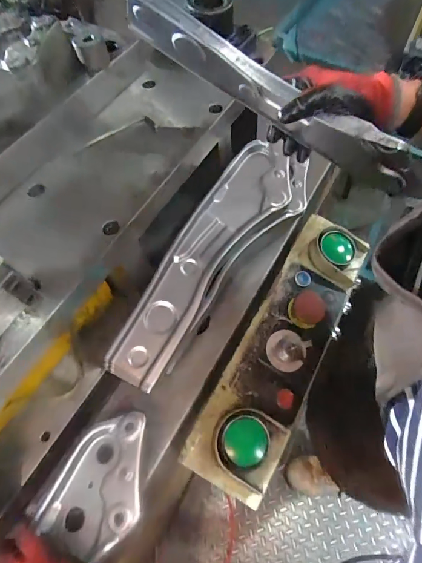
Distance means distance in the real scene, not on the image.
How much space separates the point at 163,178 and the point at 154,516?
1.026 meters

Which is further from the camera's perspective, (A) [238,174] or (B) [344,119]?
(A) [238,174]

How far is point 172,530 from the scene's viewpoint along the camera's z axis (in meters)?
1.148

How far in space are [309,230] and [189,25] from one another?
1.417 ft

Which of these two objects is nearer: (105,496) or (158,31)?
(158,31)

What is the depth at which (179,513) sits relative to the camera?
1.167 m

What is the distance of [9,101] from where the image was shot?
473 millimetres

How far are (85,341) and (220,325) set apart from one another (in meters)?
0.210

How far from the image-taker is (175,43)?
16.30 inches

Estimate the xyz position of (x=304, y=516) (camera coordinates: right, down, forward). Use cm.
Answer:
(29.5, 72.1, 114.1)

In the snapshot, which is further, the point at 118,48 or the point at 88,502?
the point at 118,48

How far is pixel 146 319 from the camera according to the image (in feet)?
1.657

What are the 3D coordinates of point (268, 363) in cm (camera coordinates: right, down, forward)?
(9.7, 13.3, 59.5)

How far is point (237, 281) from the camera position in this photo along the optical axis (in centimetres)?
63.9

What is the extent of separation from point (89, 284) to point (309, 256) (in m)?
0.408

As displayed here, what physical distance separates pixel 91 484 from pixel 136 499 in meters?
0.062

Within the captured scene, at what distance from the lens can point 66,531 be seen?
1.539ft

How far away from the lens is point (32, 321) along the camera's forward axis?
0.386m

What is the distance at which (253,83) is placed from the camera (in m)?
0.409

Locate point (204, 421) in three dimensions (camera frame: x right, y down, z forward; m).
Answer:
(-0.008, 0.208, 0.557)

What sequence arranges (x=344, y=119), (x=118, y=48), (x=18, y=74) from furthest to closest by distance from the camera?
(x=118, y=48), (x=18, y=74), (x=344, y=119)

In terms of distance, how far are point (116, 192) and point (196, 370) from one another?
0.996 feet

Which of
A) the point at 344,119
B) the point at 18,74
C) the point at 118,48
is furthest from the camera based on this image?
the point at 118,48
